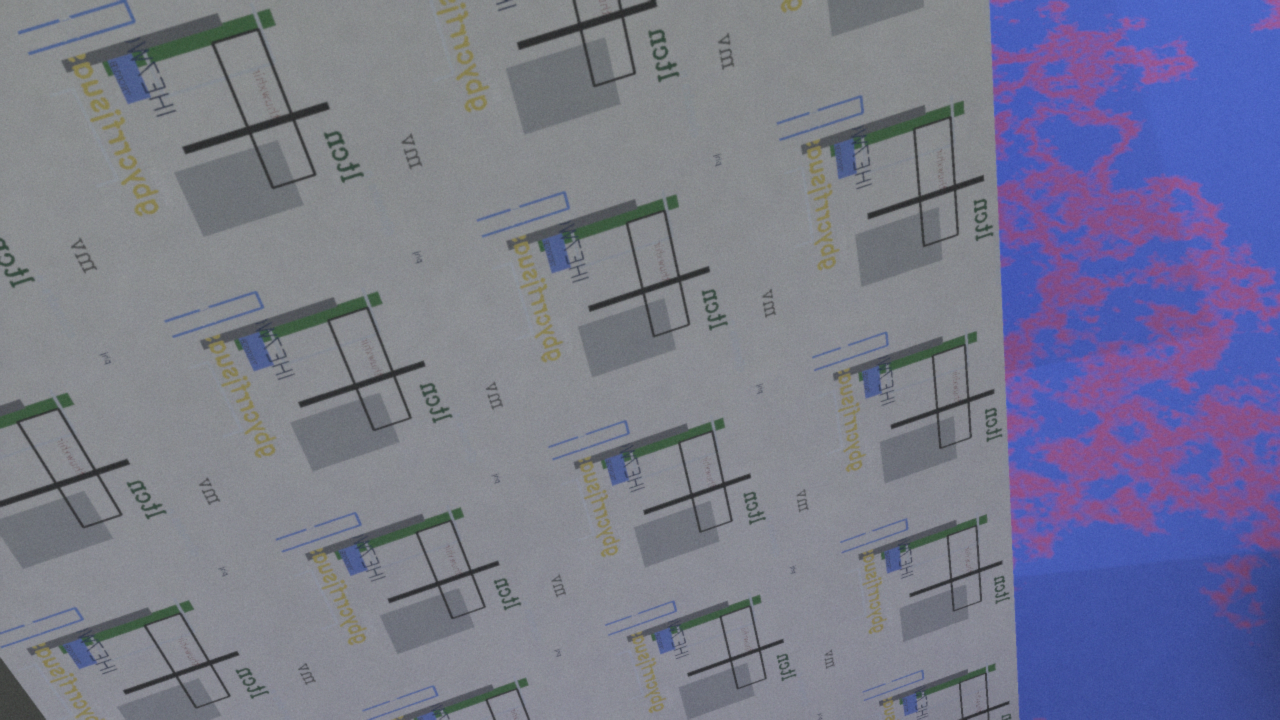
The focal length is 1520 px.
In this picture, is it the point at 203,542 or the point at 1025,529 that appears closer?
the point at 203,542

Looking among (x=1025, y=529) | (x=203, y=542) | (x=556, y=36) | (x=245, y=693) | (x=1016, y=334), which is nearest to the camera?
(x=556, y=36)

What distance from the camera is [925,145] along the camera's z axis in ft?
0.884

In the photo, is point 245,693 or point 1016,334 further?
point 1016,334

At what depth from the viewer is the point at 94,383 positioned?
0.251m

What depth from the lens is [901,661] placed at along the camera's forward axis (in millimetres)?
358

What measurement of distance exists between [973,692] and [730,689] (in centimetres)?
6.7

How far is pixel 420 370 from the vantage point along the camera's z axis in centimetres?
26.8

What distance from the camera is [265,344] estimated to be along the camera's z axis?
25.6 centimetres

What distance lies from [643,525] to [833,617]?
0.060 meters

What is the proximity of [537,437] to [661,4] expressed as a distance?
0.286 feet

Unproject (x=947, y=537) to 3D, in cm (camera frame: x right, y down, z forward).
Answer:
(6.8, 3.9, 33.5)

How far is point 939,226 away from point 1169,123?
33.1 centimetres

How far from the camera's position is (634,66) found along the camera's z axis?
0.244m

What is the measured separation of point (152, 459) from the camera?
263mm

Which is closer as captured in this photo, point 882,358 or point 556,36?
point 556,36

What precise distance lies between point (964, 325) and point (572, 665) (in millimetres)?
110

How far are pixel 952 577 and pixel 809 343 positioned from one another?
8.5 cm

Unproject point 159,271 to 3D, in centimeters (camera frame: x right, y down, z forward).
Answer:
(-7.6, -1.4, 24.2)

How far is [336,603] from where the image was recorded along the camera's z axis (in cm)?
29.6

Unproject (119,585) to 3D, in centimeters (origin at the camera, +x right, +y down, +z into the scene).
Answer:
(-9.5, 4.1, 27.8)

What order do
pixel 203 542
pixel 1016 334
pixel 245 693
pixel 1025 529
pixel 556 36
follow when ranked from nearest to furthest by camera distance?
pixel 556 36, pixel 203 542, pixel 245 693, pixel 1025 529, pixel 1016 334

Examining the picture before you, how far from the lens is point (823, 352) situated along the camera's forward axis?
0.292 metres
